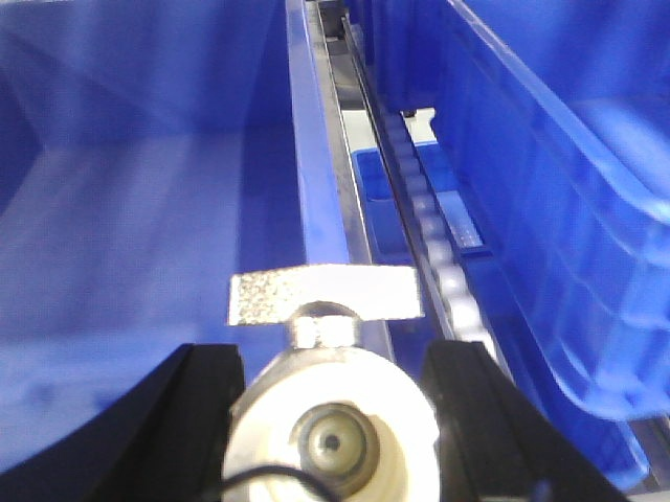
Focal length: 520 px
**Question:** What's the z-distance of the valve at (330, 413) from the camera?
1. 20.0 cm 2. 2.3 cm 3. 4.7 cm 4. 9.7 cm
**Answer:** 4.

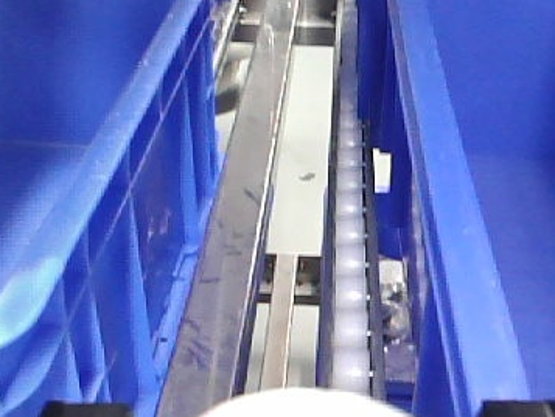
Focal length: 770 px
**Question:** What's the z-distance of the roller track at (347, 257) from the camera?
1. 21.9 cm 2. 34.4 cm 3. 53.8 cm
**Answer:** 3.

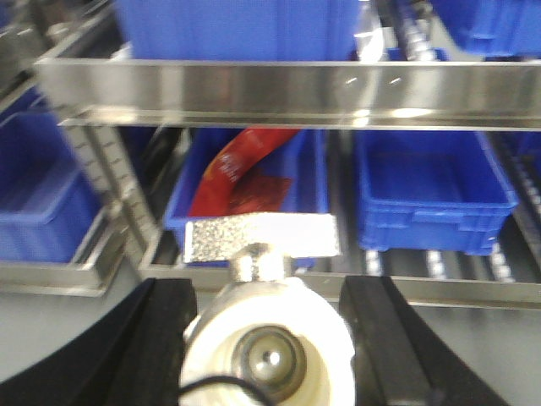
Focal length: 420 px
**Question:** What's the z-distance of the valve at (270, 347) from the camera?
1. 6.2 cm 2. 3.3 cm 3. 22.1 cm 4. 11.7 cm
**Answer:** 4.

